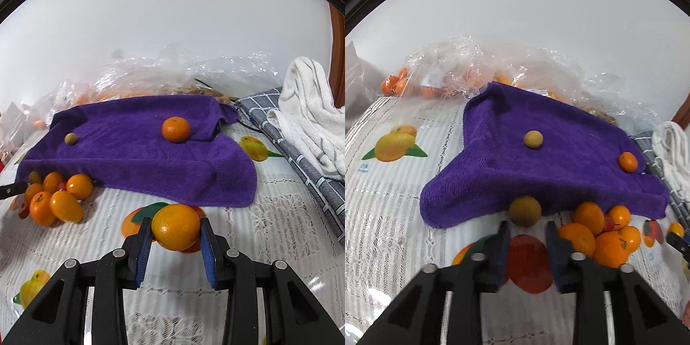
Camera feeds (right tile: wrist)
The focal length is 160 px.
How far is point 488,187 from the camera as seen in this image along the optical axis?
0.401 ft

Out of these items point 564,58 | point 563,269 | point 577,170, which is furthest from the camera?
point 564,58

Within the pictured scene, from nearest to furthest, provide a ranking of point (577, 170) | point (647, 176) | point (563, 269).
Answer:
point (563, 269)
point (577, 170)
point (647, 176)

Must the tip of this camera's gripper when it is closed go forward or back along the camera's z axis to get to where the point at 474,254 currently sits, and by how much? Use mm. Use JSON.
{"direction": "back", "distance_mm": 51}

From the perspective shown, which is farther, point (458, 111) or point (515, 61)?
point (515, 61)

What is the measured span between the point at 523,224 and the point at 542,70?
0.30 metres

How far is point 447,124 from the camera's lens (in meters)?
0.20

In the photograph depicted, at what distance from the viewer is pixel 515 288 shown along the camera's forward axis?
0.333ft

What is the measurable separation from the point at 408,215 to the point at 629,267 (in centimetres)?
15.9

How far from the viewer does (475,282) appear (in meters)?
0.06

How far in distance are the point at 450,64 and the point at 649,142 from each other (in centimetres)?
52.5

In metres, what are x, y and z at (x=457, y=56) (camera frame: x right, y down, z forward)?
(-0.108, -0.206, 0.220)

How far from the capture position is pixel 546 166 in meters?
0.20

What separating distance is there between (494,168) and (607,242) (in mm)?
117

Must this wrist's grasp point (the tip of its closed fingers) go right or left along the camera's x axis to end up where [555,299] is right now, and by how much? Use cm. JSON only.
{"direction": "right", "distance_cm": 2.2}

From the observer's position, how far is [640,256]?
150mm

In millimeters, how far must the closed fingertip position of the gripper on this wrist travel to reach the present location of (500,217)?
26

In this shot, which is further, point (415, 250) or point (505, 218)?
point (505, 218)

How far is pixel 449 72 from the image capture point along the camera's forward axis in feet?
0.72

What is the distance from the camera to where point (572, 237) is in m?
0.12

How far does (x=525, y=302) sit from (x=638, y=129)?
518mm

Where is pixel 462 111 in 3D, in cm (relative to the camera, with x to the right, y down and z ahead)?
(-8.5, -9.5, 23.1)

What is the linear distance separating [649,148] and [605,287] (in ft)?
1.48

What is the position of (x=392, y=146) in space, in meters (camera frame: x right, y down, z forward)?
(-0.148, -0.033, 0.149)

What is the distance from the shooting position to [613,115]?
321 mm

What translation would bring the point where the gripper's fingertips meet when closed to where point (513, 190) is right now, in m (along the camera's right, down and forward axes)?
(-0.012, -0.029, 0.003)

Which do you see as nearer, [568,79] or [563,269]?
[563,269]
